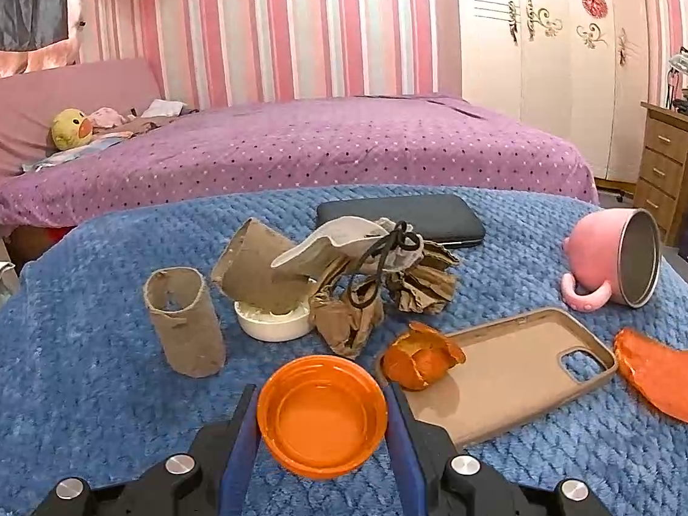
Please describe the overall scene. The photo shows a bedroom with pink striped walls and a large bed beneath a dotted purple cover. In the foreground, assorted household items and scraps are scattered over a blue textured cloth. A gripper at the bottom edge holds a round orange object.
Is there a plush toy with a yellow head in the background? Yes, there is.
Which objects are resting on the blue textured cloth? The cloth holds cardboard tubes, a round white lid-like object, crumpled brown paper, a pale pouch with a dark cord, a dark flat case, a tan phone case, pieces of orange peel and a pink mug.
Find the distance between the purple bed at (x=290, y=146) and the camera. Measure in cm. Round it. Approx. 92 cm.
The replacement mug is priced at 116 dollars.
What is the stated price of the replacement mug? 116 dollars
